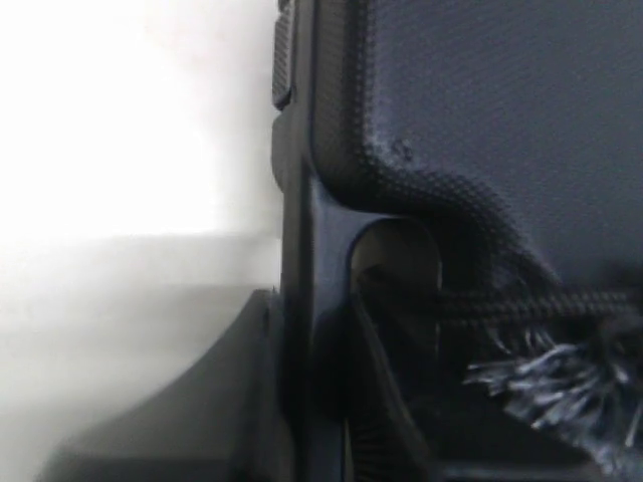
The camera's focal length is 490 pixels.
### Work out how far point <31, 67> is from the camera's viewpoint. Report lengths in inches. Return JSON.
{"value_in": 6.7}

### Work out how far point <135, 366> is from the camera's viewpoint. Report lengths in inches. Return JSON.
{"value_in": 6.7}

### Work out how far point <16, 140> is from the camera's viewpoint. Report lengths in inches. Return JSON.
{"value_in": 6.6}

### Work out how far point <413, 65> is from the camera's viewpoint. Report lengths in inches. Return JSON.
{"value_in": 3.9}

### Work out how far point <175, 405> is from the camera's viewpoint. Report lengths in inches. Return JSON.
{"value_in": 2.7}

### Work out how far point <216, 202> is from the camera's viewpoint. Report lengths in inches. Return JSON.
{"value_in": 7.2}

